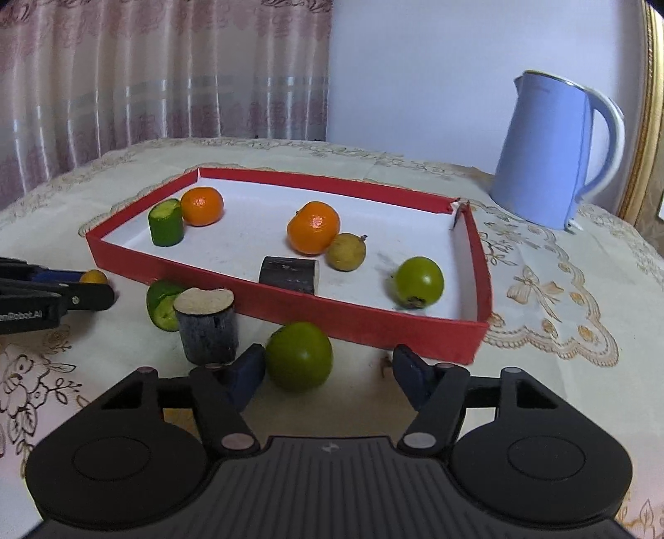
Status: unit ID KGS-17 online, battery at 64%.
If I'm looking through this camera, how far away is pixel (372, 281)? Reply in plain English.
Close to 23.5 centimeters.
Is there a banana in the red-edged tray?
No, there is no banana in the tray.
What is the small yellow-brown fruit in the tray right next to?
It is next to an orange fruit in the tray.
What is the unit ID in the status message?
The unit ID is KGS-17.
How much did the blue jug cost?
Can't tell from the photo.
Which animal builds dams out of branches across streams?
A beaver.
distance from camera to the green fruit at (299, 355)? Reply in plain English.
The depth is 14.2 centimeters.
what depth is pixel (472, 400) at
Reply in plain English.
Estimated at 8.0 centimeters.
